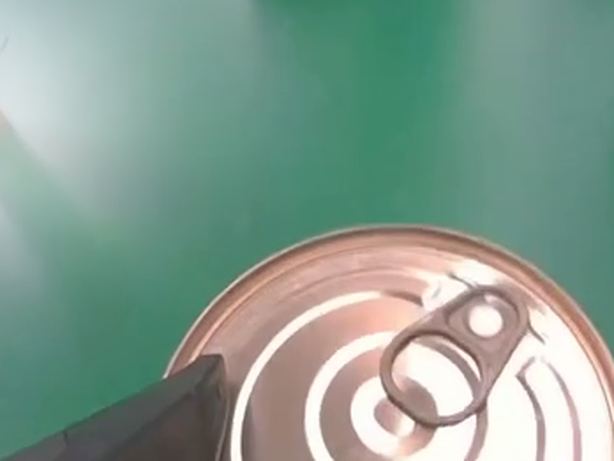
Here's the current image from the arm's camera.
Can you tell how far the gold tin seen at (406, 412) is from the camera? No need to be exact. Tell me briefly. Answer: The range from the camera to the gold tin seen at (406, 412) is 0.10 m.
